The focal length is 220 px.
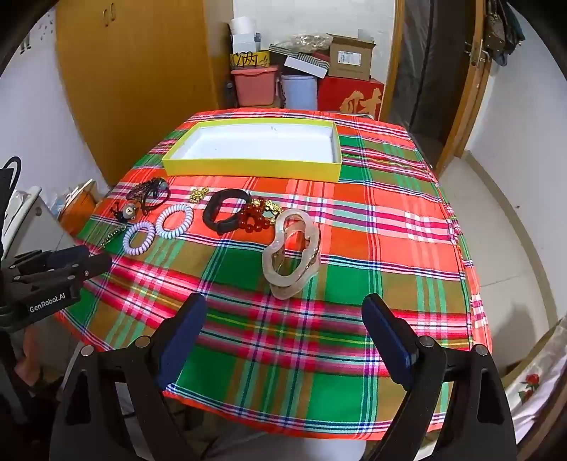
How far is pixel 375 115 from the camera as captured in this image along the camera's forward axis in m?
1.09

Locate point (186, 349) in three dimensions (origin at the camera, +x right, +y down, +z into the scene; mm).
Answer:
(-42, 49, 80)

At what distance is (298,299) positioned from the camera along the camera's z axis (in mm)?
195

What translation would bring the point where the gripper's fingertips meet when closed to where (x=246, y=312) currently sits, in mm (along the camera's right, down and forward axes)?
(-33, 31, 58)

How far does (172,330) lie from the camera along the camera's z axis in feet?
0.25

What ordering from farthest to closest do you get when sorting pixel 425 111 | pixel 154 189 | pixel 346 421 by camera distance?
pixel 425 111
pixel 154 189
pixel 346 421

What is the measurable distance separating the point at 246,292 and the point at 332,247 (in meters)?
0.10

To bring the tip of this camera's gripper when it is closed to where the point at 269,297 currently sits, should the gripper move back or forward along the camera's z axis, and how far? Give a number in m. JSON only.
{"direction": "forward", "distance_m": 0.068}

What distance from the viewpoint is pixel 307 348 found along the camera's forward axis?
16.6cm

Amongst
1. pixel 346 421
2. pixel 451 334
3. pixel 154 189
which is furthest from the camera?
pixel 154 189

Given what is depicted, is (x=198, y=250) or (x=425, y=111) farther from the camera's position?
(x=425, y=111)

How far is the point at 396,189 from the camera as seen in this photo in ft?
0.94

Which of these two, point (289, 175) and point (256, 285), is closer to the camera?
point (256, 285)

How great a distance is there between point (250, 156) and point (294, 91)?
855mm

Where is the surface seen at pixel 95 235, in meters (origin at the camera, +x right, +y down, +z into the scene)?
(-0.293, -0.005, 0.248)

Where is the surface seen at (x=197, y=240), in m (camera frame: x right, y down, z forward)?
(-0.098, 0.003, 0.238)

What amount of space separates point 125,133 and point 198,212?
3.046 feet

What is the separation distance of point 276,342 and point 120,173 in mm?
1270

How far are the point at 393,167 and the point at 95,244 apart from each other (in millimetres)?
494

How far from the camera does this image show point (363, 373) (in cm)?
14.9

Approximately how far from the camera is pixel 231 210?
26.7cm

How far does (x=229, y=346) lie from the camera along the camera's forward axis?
0.547 ft

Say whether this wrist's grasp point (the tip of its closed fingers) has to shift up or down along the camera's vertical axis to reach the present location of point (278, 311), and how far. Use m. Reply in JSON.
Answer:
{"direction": "down", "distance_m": 0.029}

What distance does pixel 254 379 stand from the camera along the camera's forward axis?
5.89 inches

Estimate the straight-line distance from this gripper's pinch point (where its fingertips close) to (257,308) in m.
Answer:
0.07

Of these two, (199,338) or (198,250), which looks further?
(198,250)

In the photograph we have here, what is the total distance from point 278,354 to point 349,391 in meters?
0.07
